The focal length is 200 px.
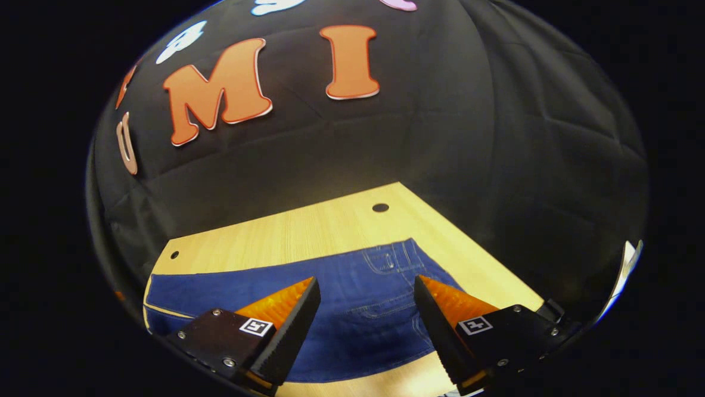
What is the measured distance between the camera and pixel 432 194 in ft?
2.578

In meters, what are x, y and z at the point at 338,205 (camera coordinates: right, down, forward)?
(-0.052, 0.031, 0.695)

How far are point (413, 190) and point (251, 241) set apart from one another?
0.691 meters

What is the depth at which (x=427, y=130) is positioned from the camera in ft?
2.110

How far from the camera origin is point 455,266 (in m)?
0.360

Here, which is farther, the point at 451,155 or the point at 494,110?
the point at 451,155

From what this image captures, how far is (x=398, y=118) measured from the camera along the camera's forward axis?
589 mm

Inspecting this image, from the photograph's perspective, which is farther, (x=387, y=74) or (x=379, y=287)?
(x=387, y=74)

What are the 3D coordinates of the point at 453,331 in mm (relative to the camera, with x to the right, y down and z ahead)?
(46, 72, 60)

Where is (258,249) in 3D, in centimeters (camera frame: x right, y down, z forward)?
(-29.2, 17.7, 52.2)

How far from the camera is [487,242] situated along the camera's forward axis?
75.5cm

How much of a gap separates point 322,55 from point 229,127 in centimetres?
35.8

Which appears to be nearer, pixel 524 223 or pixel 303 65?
pixel 303 65

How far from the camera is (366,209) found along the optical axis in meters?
0.642

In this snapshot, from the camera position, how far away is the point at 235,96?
0.394 meters

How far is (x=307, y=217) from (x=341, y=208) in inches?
5.00

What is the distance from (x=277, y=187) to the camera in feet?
2.064

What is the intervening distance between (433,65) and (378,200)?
2.009 ft

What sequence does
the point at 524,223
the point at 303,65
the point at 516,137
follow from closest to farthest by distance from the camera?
1. the point at 303,65
2. the point at 516,137
3. the point at 524,223

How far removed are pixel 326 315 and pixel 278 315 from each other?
268 millimetres

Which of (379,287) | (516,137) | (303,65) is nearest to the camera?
(379,287)

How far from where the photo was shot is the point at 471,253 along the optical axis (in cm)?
38.2

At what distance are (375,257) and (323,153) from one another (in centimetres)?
39.5
